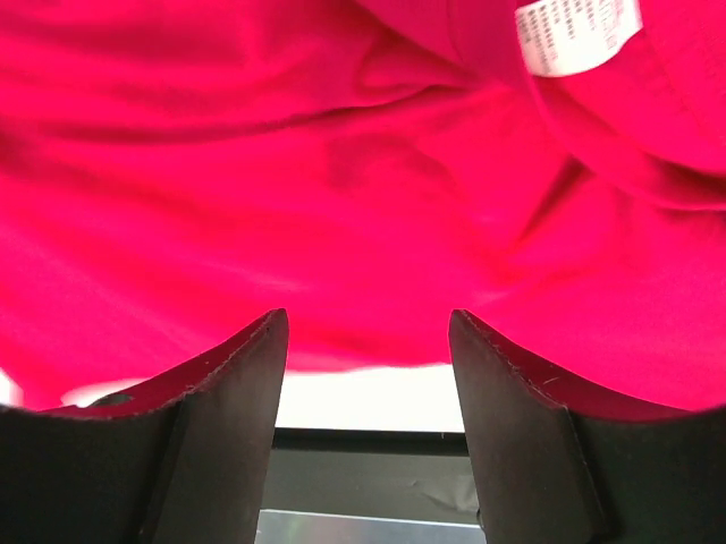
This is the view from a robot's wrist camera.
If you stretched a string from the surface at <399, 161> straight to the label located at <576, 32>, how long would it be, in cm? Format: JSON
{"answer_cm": 8.4}

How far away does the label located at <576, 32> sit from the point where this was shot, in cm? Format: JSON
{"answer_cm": 15.4}

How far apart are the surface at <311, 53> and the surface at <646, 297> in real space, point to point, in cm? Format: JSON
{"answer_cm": 20.3}

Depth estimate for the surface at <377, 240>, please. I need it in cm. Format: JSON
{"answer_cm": 22.9}

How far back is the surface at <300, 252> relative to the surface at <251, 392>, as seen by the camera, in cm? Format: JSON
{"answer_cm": 13.4}

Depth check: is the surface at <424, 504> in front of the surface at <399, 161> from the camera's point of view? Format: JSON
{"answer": false}

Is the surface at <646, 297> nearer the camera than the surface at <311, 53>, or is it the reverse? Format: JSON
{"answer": "surface at <311, 53>"}

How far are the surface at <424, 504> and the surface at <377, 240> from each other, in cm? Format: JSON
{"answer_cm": 27.9}

